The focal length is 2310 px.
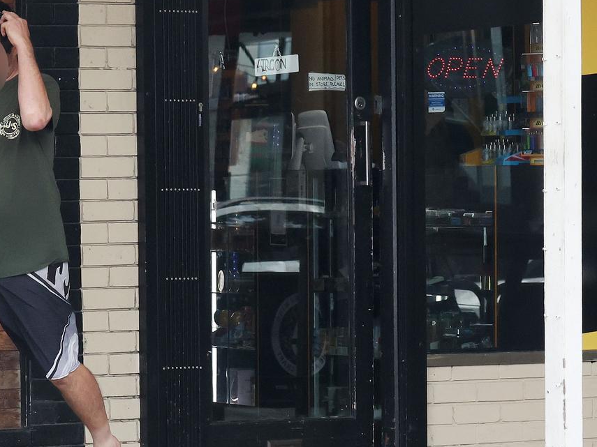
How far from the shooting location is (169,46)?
35.0 feet

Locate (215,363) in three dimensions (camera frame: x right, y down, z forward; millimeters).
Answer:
(-399, 673, 11077)

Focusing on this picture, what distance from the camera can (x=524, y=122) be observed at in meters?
11.5

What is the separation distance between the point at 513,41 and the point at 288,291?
1.68 meters

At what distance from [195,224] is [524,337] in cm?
183

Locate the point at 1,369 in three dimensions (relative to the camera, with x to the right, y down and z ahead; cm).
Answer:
(-137, 68, 1070)

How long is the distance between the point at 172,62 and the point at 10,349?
5.01ft

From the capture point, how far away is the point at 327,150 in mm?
11313

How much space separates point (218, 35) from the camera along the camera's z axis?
11067mm

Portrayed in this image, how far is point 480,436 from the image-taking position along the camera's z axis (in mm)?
11329

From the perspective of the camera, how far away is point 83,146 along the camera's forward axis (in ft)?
35.2

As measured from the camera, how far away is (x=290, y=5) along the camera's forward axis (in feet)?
36.8

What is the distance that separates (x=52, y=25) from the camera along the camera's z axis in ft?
34.9

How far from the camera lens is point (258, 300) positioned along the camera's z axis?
442 inches

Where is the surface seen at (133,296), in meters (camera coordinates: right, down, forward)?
(-0.77, 0.34, 10.78)

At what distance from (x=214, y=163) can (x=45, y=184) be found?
2219mm

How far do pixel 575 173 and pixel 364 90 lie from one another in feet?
12.5

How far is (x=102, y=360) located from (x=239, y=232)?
0.95 meters
